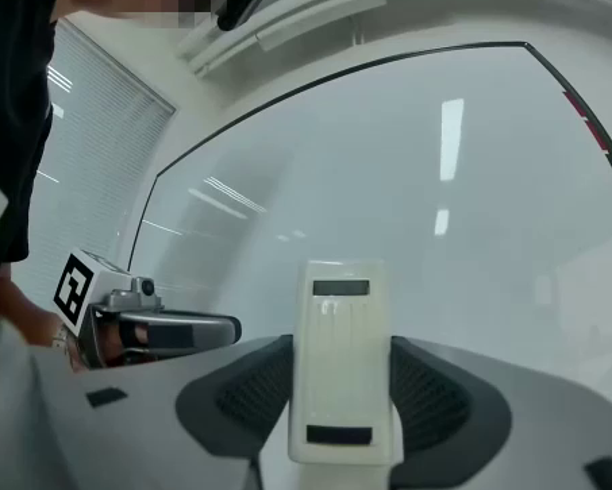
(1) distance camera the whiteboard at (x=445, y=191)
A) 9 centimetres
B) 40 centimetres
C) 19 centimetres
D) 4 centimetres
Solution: C
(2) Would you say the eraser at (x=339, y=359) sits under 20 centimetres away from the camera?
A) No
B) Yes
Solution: B
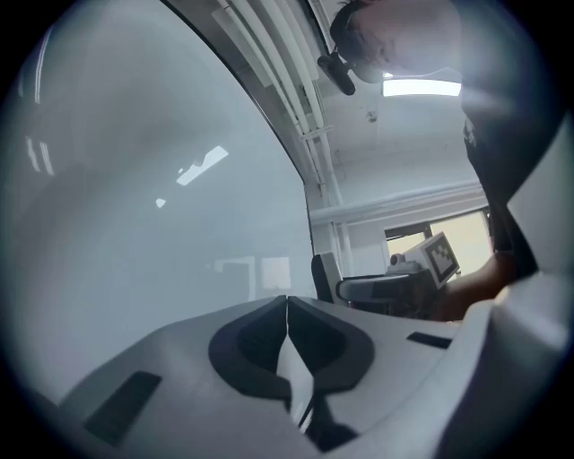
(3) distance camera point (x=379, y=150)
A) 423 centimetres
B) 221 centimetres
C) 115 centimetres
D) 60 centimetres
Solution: B
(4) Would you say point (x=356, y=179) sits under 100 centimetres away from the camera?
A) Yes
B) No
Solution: B
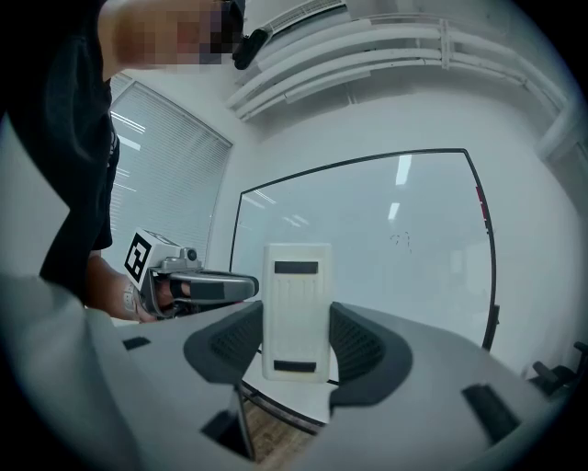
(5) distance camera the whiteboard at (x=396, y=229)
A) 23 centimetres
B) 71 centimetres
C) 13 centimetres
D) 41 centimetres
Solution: D
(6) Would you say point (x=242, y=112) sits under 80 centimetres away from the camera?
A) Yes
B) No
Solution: B
